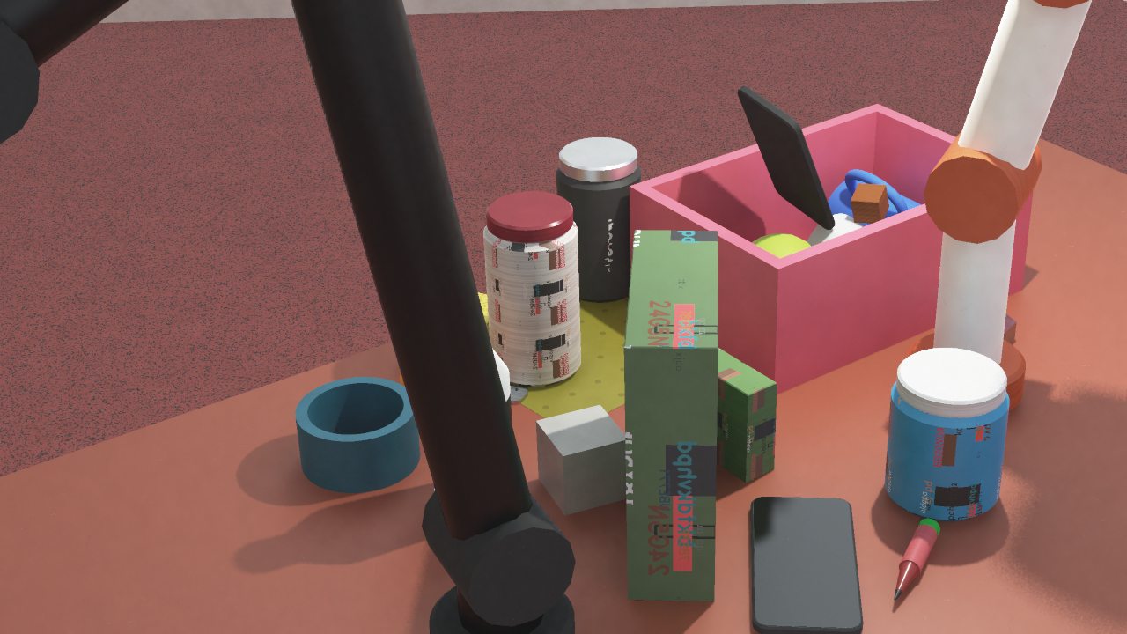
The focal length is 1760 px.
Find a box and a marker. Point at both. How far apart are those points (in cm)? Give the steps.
Box: at (672, 415), depth ≈ 116.3 cm
Marker: at (917, 554), depth ≈ 125.3 cm
Offset in the image plane ≈ 20.8 cm
Depth offset = 125.3 − 116.3 = 9.0 cm
Total distance = √(offset in the image plane² + depth offset²) = √(20.8² + 9.0²) = 22.7 cm
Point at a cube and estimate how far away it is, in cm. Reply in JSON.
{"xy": [869, 202], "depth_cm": 156.6}
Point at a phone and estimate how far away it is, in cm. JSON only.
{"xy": [786, 157], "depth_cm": 152.3}
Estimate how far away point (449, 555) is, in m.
1.129
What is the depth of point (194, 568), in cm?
129.0
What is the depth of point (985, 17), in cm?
409.2
